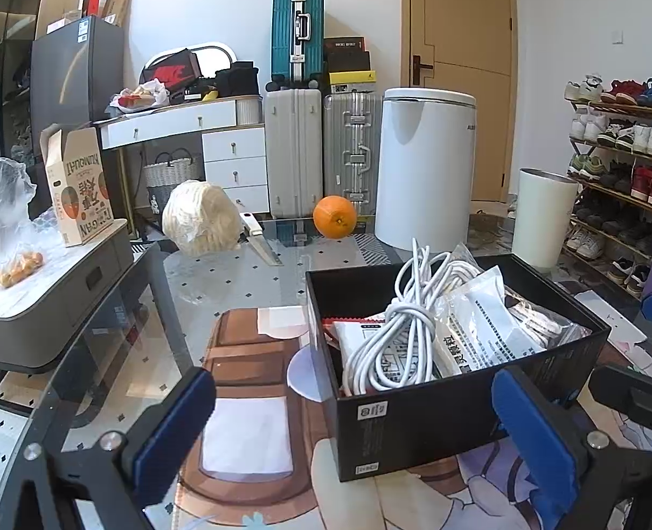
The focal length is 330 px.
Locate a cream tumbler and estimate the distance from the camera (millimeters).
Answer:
(543, 215), 345 millimeters

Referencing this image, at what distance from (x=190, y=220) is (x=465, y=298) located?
1.154ft

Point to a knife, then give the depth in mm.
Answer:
[261,237], 497 mm

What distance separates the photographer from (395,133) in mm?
407

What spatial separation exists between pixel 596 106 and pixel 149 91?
2380mm

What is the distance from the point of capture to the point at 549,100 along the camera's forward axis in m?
1.669

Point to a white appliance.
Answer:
(424, 173)

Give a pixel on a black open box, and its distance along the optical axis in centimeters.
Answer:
(411,415), 13.2 centimeters

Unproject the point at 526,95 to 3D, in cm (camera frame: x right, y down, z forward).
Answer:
(145.5, -128.5, 188.9)

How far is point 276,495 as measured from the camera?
0.148 m

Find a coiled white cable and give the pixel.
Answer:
(401,339)

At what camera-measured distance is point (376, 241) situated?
48.9 centimetres

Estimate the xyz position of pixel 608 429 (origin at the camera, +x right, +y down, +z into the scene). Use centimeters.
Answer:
(20.0, 11.9, 15.0)

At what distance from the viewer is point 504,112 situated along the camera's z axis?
206.6cm

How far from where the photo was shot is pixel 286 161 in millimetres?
1677

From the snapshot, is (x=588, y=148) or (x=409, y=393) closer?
(x=409, y=393)

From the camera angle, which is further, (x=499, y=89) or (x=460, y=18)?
(x=499, y=89)

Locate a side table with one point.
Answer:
(34,313)

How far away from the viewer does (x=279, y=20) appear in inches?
53.88

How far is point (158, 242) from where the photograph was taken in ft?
1.670

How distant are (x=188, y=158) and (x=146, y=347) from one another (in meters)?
1.815

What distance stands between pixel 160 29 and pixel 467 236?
2326mm
